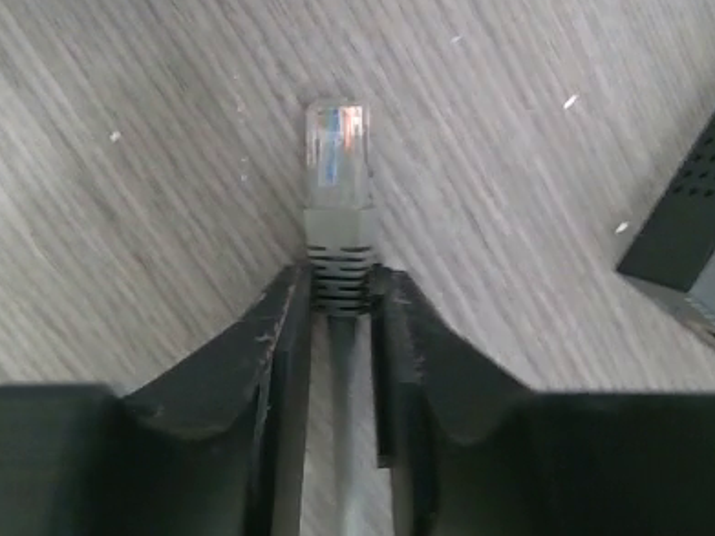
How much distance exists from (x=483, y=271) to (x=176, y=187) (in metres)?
0.072

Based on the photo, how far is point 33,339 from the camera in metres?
0.140

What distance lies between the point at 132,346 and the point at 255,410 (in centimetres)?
7.5

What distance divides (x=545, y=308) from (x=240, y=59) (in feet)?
0.302

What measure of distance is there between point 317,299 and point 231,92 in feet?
0.149

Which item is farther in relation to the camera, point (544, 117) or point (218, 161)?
point (544, 117)

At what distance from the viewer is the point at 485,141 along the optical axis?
0.528 feet

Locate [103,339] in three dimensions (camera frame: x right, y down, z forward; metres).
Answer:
(-0.051, 0.014, 0.144)

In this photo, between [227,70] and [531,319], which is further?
[531,319]

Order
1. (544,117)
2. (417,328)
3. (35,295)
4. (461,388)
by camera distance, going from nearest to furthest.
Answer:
(461,388)
(417,328)
(35,295)
(544,117)

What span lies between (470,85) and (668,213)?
0.194ft

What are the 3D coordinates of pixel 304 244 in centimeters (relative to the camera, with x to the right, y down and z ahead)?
(-1.1, -0.5, 15.3)

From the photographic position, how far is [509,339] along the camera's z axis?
173 mm

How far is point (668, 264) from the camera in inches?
6.44

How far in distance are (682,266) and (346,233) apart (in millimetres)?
76

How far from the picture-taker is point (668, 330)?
0.614 ft

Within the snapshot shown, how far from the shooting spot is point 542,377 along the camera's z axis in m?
0.178

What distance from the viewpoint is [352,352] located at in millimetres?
155

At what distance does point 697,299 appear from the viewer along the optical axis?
0.511 ft

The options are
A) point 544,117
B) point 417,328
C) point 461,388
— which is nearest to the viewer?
point 461,388

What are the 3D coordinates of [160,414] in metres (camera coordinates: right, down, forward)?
(-0.021, 0.015, 0.077)

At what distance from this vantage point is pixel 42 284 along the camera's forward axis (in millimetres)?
138

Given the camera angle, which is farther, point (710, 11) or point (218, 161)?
point (710, 11)
